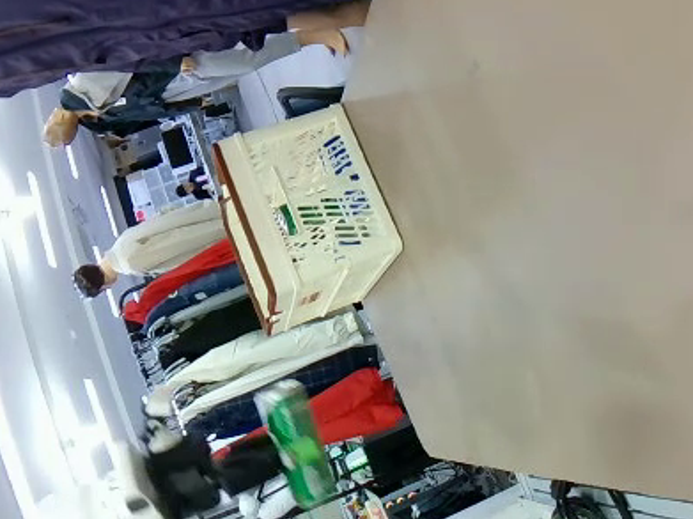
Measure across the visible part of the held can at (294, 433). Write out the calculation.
Physical size: about 13.6 cm
Edge pixels: (275, 385), (322, 502)
Size in pixels = sqrt((322 - 275)^2 + (502 - 385)^2) = 126 px
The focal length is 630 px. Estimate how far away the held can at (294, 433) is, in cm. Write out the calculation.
Distance from the camera = focal length * physical size / size in pixels = 630 * 13.6 / 126 = 68.0 cm
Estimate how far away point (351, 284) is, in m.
1.03
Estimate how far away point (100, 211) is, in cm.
553.1
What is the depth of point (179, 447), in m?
0.65
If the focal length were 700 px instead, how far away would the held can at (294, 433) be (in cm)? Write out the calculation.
Distance from the camera = focal length * physical size / size in pixels = 700 * 13.6 / 126 = 75.6 cm
